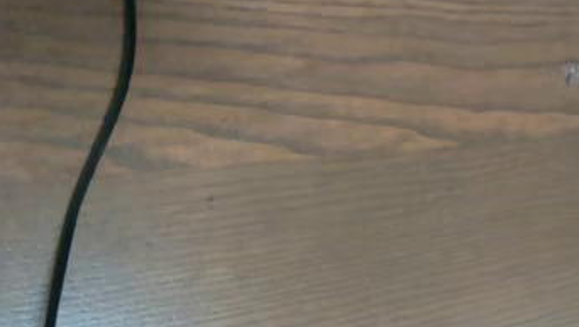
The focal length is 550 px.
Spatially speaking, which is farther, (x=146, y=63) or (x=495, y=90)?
(x=495, y=90)

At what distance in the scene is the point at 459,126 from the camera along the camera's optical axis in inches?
13.68

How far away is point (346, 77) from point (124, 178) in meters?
0.135

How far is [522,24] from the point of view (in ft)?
1.233

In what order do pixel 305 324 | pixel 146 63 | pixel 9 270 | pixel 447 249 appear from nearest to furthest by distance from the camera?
pixel 9 270, pixel 146 63, pixel 305 324, pixel 447 249

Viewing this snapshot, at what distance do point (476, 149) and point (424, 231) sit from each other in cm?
6.5

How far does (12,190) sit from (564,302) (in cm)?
35.2

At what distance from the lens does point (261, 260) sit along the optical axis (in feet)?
0.937

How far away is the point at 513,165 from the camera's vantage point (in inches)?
14.37

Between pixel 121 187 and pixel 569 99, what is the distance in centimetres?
31.0

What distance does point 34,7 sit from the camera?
0.248 m

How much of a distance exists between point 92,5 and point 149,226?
106 mm

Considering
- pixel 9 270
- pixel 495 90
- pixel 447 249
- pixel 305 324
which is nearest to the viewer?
pixel 9 270

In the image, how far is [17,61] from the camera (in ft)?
0.797

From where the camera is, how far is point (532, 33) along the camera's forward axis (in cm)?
37.9

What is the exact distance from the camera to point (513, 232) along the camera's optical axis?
362 mm

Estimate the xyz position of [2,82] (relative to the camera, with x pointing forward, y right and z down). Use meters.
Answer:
(0.240, -0.126, -0.036)

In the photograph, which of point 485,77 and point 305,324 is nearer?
point 305,324

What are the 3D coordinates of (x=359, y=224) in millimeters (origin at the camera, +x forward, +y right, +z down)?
(312, 40, 35)

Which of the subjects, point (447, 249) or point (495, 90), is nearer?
point (447, 249)

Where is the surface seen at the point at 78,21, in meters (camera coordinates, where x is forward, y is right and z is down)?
(0.256, -0.098, -0.065)

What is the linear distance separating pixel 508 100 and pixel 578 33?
3.35 inches

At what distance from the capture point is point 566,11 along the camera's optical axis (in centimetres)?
39.5
